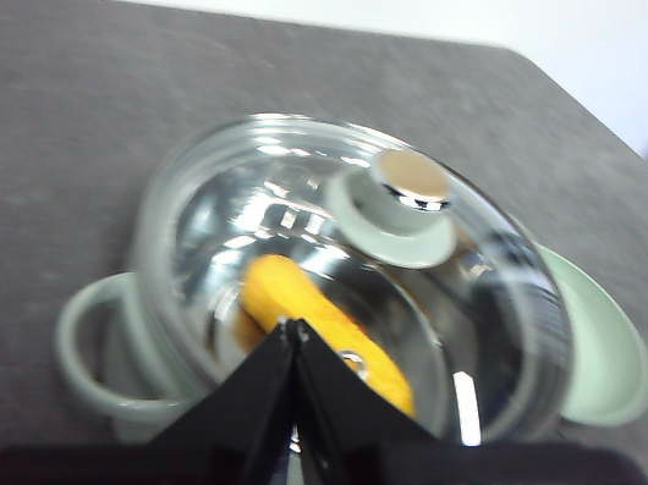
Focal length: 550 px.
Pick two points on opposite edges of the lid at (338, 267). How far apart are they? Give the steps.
Physical size ≈ 24.1 cm
Edges: (140, 221), (566, 320)
Apparent size = √((566 - 140)² + (320 - 221)²) = 437 px
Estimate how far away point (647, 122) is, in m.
1.409
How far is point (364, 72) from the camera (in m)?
0.780
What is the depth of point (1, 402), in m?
0.322
